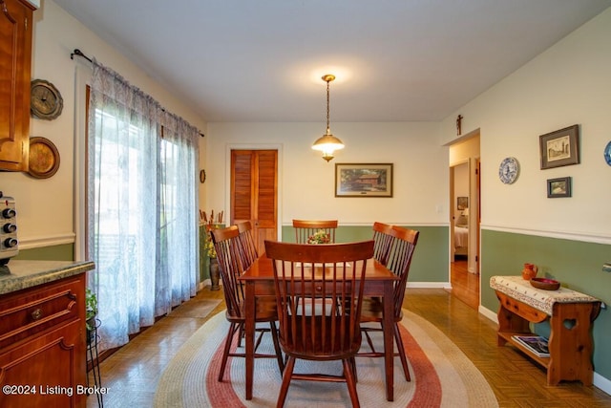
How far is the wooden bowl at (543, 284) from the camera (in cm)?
212.9
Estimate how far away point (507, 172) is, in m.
2.84
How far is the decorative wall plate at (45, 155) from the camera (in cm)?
176.3
